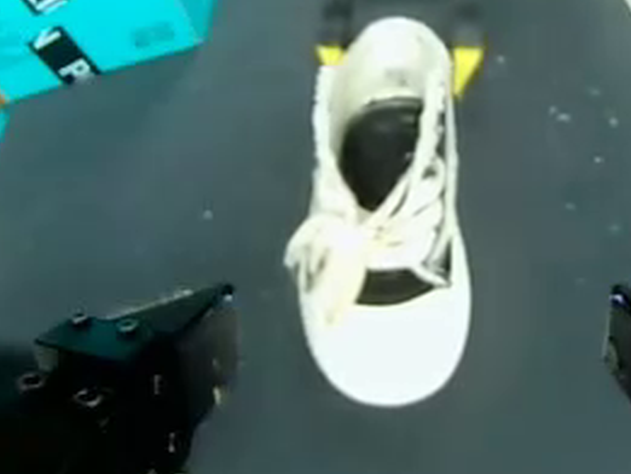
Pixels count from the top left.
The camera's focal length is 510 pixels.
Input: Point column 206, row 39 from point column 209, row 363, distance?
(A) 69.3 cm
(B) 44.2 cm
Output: (B)
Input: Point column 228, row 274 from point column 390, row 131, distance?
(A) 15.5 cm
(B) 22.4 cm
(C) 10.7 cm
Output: (A)
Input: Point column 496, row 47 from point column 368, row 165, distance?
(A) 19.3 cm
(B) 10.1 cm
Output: (A)
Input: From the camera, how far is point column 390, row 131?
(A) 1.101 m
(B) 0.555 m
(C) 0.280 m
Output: (C)
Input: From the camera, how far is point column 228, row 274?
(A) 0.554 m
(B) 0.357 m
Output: (B)
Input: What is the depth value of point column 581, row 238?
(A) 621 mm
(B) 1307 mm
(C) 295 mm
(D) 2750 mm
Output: (C)
